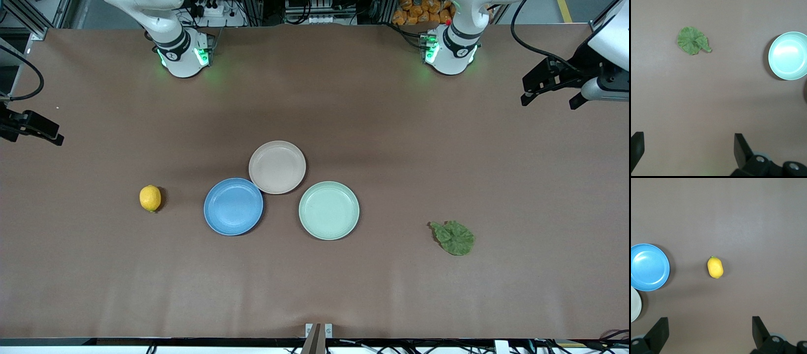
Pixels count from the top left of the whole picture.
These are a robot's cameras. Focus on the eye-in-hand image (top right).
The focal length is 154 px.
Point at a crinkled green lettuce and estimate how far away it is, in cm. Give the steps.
Position in the image: (692, 41)
Edge pixels: (677, 42), (707, 38)
Span in the image = √((707 − 677)² + (42 − 38)²) = 30 px
Real span ≈ 12.3 cm
Distance from the camera = focal length × real span / span in the image = 154 × 12.3 / 30 = 63.1 cm
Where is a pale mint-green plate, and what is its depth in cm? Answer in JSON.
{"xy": [791, 55], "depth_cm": 64.8}
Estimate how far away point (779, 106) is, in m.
0.677
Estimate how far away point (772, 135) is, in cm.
69.1
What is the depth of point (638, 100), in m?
0.664
